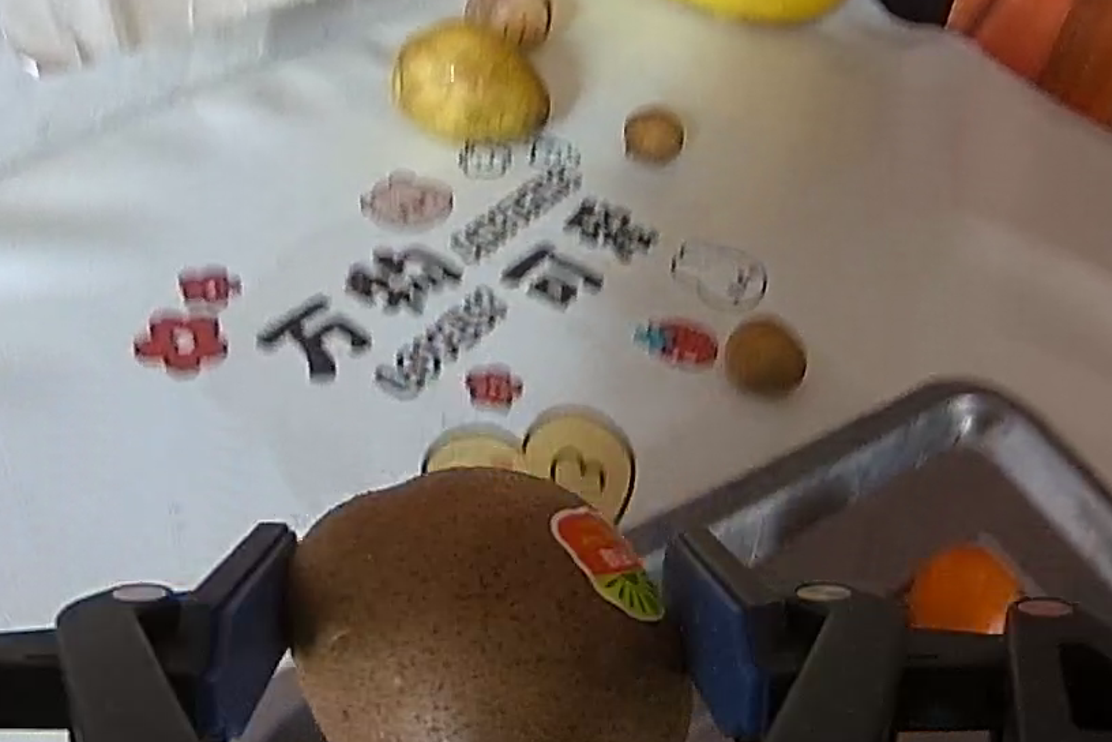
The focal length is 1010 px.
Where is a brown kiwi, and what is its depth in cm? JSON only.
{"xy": [489, 655], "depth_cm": 12.0}
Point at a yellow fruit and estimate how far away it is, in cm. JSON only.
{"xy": [469, 82], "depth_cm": 43.3}
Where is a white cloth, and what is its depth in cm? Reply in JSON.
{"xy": [950, 205], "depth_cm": 49.5}
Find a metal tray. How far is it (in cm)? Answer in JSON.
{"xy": [991, 450], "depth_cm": 32.6}
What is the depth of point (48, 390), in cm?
30.5
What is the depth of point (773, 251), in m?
0.435
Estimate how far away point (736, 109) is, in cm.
53.8
